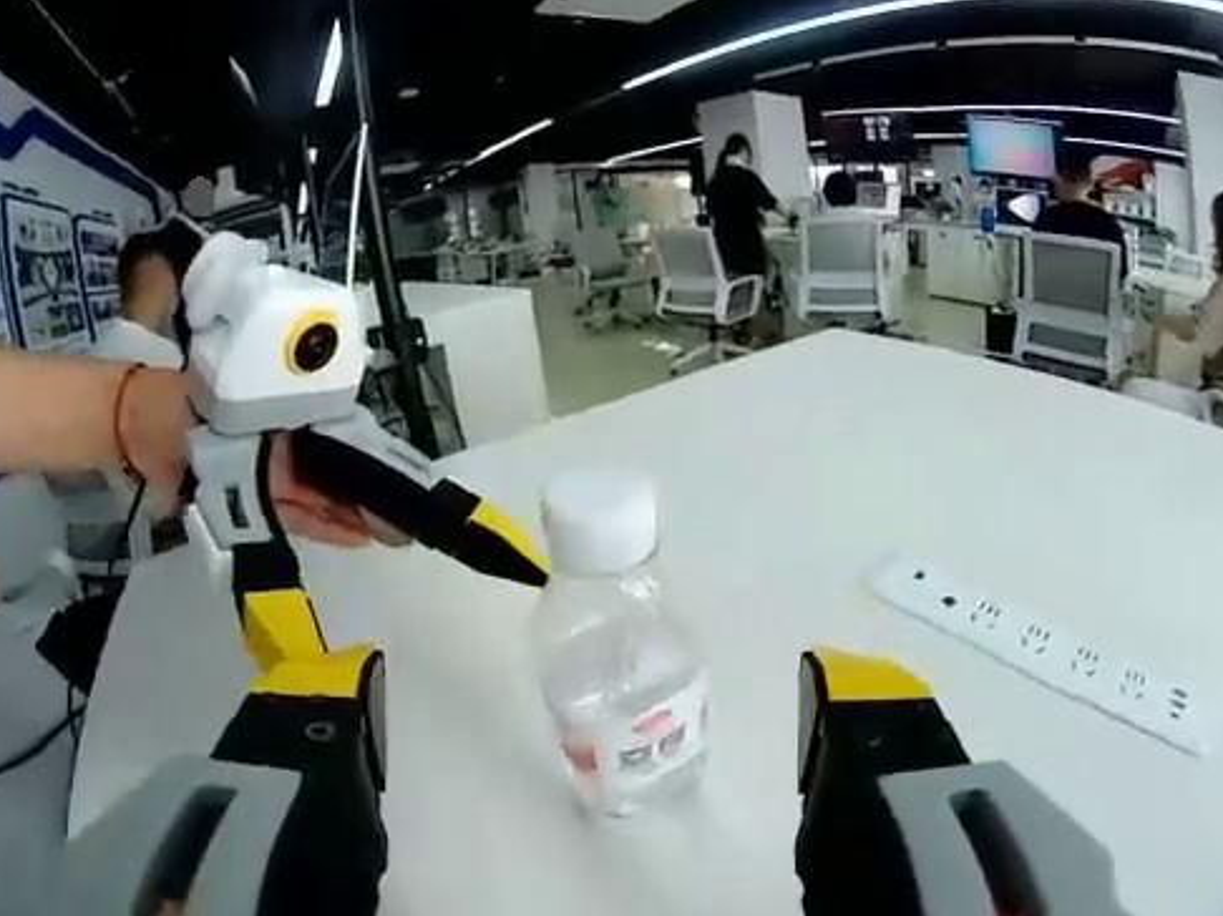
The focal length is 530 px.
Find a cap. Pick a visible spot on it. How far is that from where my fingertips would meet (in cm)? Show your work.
Where the fingertips would meet: pixel (626, 632), depth ≈ 12.8 cm
Cap: pixel (597, 512), depth ≈ 13.4 cm
Forward = object depth - fingertip depth = 13.4 - 12.8 = 0.6 cm
Right of the fingertips ≈ -0.7 cm
Down from the fingertips ≈ -3.1 cm
Straight-line distance = √(forward² + right² + down²) = √(0.6² + (-0.7)² + (-3.1)²) = 3.2 cm
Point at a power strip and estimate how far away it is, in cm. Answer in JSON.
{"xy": [1012, 647], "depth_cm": 22.0}
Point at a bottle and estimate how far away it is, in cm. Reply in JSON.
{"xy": [620, 673], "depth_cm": 13.7}
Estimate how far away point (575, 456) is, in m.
0.575
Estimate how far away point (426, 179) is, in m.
4.838
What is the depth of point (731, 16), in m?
3.412
